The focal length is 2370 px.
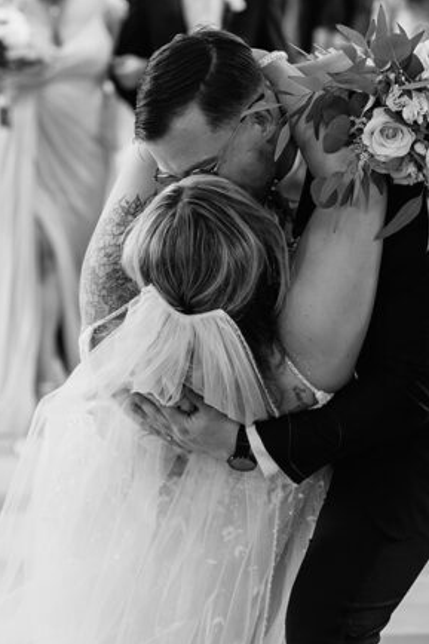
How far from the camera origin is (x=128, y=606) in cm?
363

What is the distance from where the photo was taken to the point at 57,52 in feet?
23.5

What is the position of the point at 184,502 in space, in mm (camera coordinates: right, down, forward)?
(-45, 273, 3583)

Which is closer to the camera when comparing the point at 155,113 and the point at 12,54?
the point at 155,113

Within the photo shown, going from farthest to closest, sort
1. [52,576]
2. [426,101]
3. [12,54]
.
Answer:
[12,54]
[52,576]
[426,101]

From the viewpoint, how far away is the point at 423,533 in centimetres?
329

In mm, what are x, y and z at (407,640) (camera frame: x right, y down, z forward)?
(413, 682, 5078)

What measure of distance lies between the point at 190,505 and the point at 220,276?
0.50 metres

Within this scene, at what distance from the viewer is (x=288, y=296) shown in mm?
3231

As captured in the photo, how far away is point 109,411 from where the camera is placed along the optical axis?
3.58 m

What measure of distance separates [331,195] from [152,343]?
0.38 m

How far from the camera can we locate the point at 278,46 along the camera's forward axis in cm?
751

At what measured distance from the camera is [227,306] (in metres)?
3.26

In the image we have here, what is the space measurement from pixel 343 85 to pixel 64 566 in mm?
950

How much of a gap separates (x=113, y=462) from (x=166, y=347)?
0.35 m

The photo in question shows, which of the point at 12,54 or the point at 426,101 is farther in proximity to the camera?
the point at 12,54

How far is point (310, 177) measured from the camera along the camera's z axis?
3252 millimetres

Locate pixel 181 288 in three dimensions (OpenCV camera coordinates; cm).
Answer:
(-4, -5, 325)

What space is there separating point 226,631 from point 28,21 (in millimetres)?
3915

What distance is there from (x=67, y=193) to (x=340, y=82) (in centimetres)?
416

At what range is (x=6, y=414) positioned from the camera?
739 centimetres

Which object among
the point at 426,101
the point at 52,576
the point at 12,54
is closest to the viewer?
the point at 426,101

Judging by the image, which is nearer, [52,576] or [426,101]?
[426,101]
